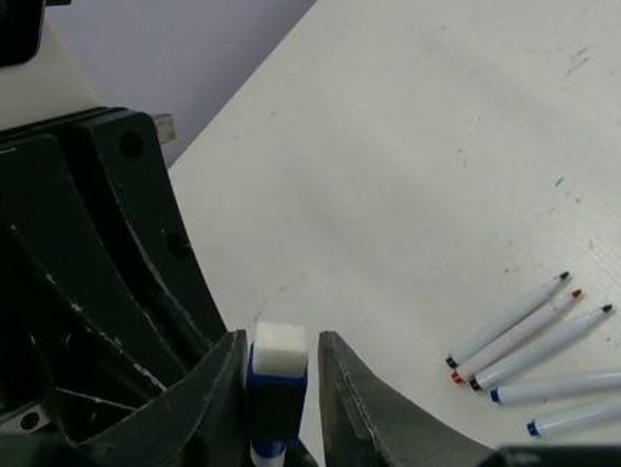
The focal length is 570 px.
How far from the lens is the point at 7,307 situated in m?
0.16

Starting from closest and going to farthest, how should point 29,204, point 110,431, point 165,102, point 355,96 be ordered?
point 110,431 < point 29,204 < point 355,96 < point 165,102

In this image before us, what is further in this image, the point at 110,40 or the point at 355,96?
the point at 110,40

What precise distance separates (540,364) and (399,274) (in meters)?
0.11

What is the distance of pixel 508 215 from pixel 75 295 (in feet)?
0.96

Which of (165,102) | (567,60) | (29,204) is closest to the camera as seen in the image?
(29,204)

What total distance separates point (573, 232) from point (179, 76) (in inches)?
17.97

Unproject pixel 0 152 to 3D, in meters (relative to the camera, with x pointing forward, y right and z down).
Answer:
(0.138, -0.078, -0.020)

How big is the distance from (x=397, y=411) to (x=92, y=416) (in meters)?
0.12

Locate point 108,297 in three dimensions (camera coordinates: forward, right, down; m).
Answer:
(0.147, -0.054, 0.017)

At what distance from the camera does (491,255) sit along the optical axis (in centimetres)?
36.3

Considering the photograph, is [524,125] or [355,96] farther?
[355,96]

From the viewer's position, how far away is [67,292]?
5.60 inches

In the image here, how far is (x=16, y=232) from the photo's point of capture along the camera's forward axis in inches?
5.46

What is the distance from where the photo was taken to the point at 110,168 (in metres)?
0.16

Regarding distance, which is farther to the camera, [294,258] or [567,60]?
[294,258]

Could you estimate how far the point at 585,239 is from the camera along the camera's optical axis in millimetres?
331

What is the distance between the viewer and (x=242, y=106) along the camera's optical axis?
609mm

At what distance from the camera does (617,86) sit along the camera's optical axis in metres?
0.36

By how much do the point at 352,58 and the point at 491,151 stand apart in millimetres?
189

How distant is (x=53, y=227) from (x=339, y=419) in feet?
0.30

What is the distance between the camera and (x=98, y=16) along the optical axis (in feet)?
1.83

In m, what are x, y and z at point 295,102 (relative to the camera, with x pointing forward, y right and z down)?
(0.553, -0.015, -0.128)
